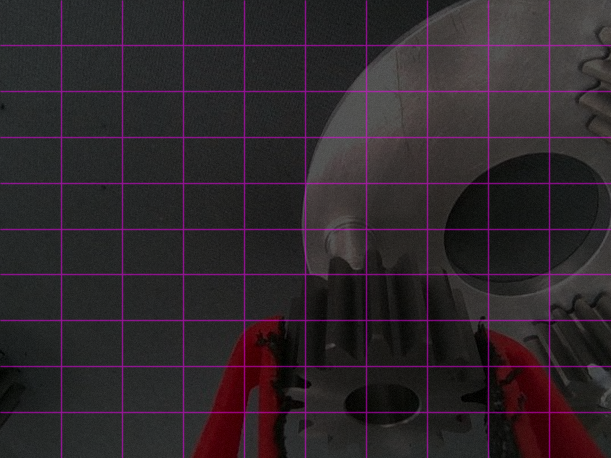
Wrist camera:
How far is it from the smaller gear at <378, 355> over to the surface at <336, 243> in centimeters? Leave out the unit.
5.9
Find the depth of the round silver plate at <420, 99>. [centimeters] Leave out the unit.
11.6
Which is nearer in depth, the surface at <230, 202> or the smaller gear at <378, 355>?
smaller gear at <378, 355>
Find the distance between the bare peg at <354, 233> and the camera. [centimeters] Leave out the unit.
13.2
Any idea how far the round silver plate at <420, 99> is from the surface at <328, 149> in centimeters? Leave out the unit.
2.8
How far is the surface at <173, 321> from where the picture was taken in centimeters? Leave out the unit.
16.8
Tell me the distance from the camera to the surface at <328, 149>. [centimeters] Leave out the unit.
12.5
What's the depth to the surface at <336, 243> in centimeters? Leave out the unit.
13.4
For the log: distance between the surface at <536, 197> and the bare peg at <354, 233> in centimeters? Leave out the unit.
6.0
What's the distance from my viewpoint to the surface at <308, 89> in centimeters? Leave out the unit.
12.4
